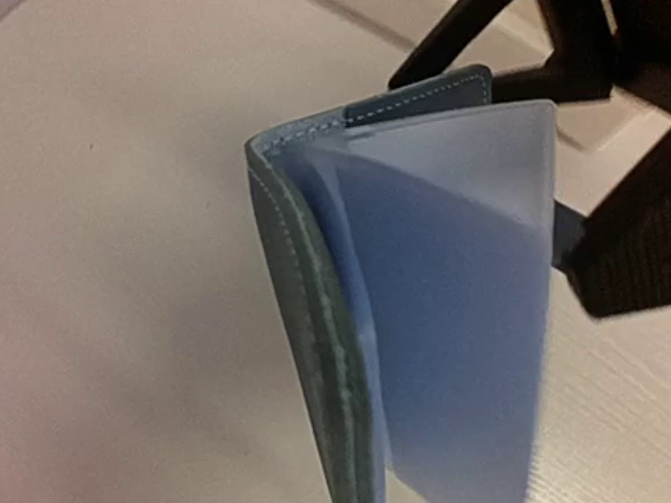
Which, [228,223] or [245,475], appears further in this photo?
[228,223]

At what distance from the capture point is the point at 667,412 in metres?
0.281

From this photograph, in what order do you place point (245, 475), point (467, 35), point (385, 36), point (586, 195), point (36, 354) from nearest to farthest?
point (467, 35) < point (245, 475) < point (36, 354) < point (586, 195) < point (385, 36)

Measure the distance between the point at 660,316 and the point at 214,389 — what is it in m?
0.284

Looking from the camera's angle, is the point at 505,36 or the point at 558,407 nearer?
the point at 558,407

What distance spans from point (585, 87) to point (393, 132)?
0.107 m

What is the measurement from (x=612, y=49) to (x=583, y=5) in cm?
1.9

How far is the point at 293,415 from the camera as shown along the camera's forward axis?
0.922 feet

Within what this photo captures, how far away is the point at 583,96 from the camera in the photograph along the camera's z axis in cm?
17.3

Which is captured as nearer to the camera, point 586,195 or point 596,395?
point 596,395

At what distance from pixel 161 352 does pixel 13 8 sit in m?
0.382

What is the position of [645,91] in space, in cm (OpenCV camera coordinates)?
(10.3, -5.5, 15.4)

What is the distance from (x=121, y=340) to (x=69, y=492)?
9.5 centimetres

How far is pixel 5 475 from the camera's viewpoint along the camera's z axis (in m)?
0.259

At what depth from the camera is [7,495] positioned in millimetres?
254

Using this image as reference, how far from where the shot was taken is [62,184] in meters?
0.338

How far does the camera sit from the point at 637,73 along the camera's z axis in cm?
15.5

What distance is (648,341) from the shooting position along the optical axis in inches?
11.79

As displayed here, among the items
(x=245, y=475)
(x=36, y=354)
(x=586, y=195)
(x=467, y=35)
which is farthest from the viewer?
(x=586, y=195)

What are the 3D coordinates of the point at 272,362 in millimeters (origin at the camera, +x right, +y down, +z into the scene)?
(-35, 61, 293)

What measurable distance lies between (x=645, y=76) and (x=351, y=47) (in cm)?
27.0

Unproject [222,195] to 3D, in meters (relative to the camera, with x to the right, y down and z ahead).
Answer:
(-0.072, -0.035, 0.335)

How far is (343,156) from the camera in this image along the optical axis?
0.316 ft
